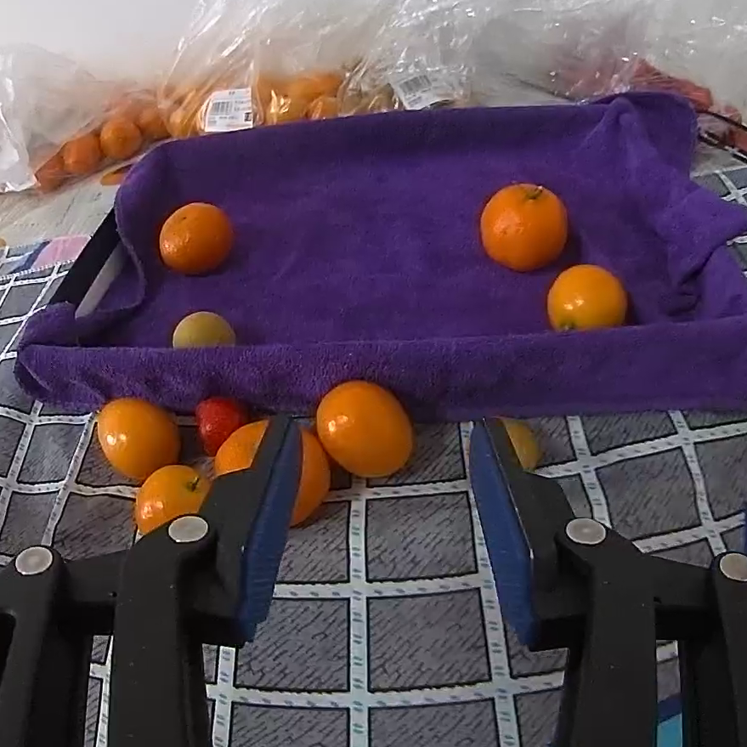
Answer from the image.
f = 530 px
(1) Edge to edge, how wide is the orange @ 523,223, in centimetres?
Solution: 4.1 cm
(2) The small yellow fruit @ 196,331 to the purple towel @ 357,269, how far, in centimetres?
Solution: 8.9 cm
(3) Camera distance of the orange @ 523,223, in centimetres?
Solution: 23.2 cm
